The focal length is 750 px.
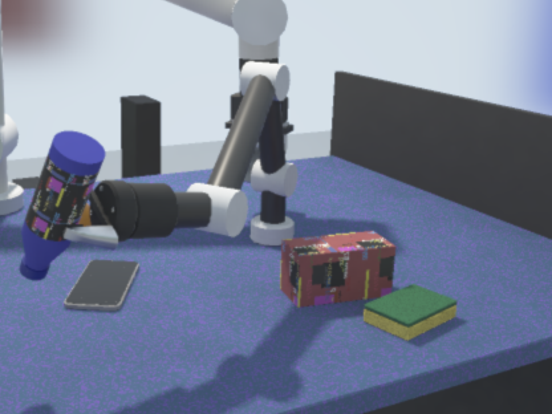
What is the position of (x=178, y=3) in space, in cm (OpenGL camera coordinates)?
(-16.3, 34.1, -123.3)

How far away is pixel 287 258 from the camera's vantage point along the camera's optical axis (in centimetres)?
103.1

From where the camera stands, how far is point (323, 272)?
3.311 ft

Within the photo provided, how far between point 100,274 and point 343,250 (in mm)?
346

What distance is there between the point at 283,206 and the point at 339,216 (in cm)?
19.4

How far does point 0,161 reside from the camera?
1.291m

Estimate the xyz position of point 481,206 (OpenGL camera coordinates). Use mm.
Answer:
(384, 2, -1447)

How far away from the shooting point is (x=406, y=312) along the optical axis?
959mm

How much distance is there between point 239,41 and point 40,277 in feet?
2.066

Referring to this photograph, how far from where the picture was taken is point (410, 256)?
3.974 feet

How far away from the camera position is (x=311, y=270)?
3.284ft

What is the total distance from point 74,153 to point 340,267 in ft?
1.457

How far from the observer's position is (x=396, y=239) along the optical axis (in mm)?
1285

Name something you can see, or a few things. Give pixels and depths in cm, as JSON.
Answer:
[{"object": "box", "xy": [336, 268], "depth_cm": 101.5}, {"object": "phone", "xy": [102, 285], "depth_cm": 102.5}]

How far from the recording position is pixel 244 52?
1.258m
